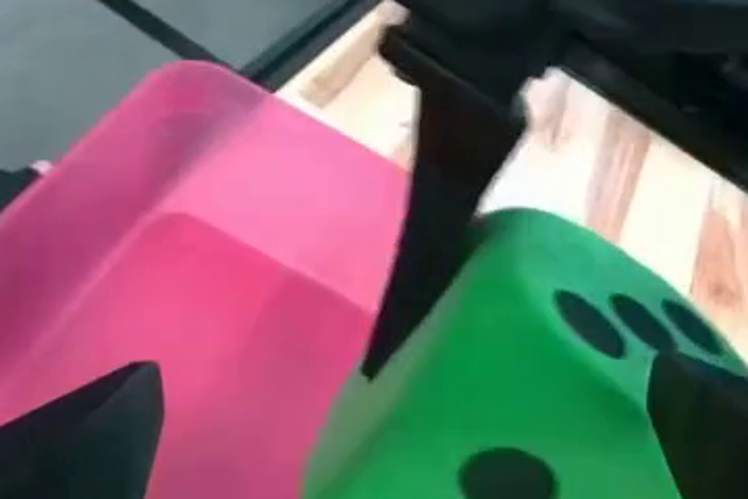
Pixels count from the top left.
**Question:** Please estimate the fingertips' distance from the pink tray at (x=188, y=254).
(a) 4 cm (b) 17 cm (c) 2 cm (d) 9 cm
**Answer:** (b) 17 cm

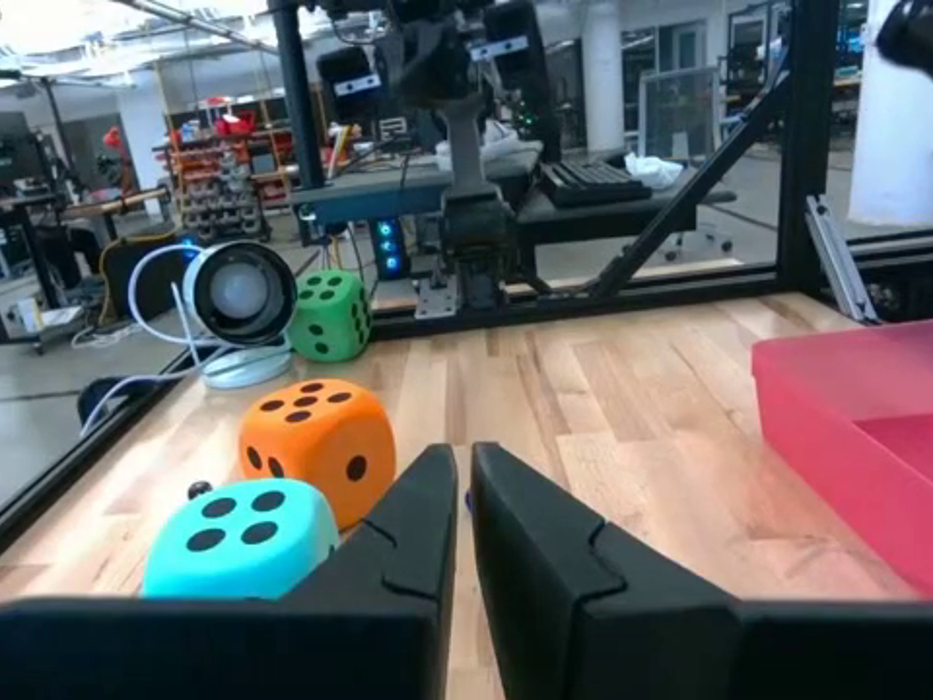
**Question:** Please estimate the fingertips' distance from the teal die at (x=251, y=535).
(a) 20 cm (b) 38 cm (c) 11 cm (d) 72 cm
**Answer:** (a) 20 cm

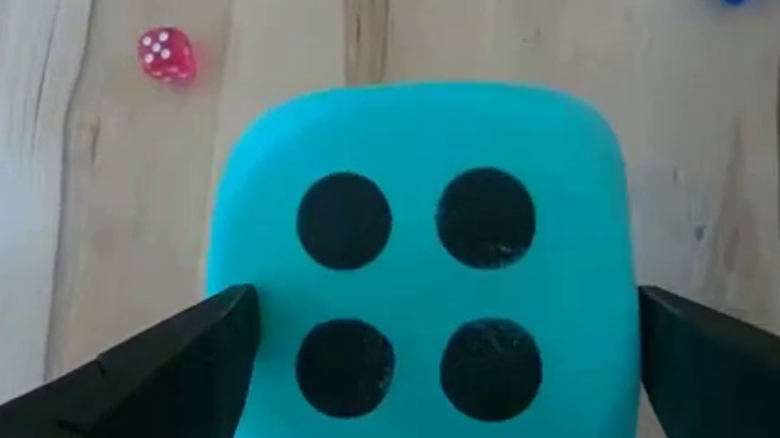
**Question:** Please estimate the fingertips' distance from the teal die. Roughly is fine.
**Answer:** 2 cm

